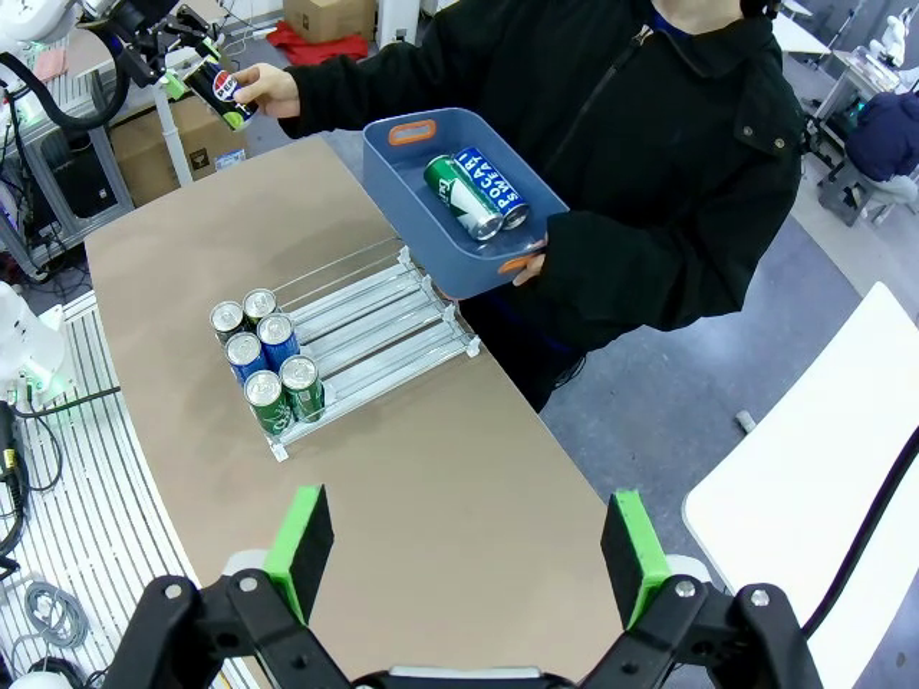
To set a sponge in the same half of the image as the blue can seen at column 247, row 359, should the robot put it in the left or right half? left
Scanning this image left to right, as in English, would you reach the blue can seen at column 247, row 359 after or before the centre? before
